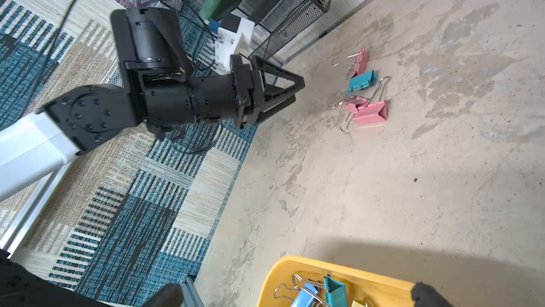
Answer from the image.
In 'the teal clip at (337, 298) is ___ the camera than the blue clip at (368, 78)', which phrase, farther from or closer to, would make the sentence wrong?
Farther from.
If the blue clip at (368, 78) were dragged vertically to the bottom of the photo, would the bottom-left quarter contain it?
No.
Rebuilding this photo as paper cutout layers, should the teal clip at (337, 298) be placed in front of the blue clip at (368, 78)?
Yes.
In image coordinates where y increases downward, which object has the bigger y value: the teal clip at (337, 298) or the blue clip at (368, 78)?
The teal clip.
